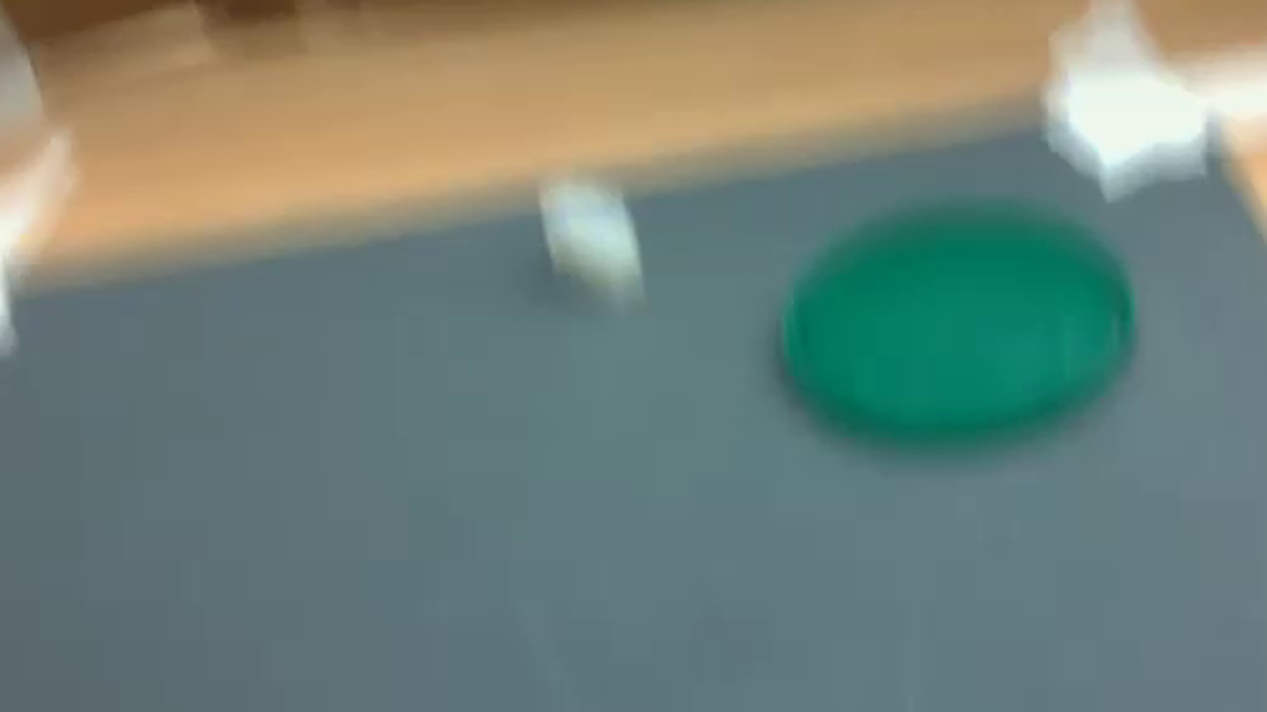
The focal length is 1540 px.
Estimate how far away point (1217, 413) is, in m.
0.347
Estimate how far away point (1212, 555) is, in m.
0.318
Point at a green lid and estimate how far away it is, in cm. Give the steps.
Location: (955, 324)
Opposite edges: (784, 324), (1130, 324)
Size in the image = 1130 − 784 = 346 px
Real size ≈ 8.4 cm
Distance from the camera = focal length × real size ÷ size in the image = 1540 × 8.4 ÷ 346 = 37.4 cm
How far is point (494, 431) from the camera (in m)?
0.380
